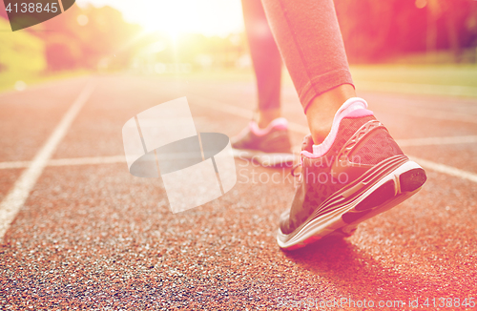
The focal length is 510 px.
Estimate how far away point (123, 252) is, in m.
0.799
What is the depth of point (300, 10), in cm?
73.7
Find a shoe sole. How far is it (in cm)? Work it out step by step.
Location: (359, 201)
Opposite edges: (280, 247), (420, 167)
Size in the image = sqrt((420 - 280)^2 + (247 - 167)^2) = 161 px
Physical size ≈ 21.4 cm
Distance = focal length * physical size / size in the image = 510 * 21.4 / 161 = 67.8 cm
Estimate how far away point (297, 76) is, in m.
0.763
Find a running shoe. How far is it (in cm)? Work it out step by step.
Location: (347, 179)
Opposite edges: (282, 248), (387, 132)
Size in the image = sqrt((387 - 282)^2 + (248 - 132)^2) = 156 px
Physical size ≈ 21.6 cm
Distance = focal length * physical size / size in the image = 510 * 21.6 / 156 = 70.6 cm
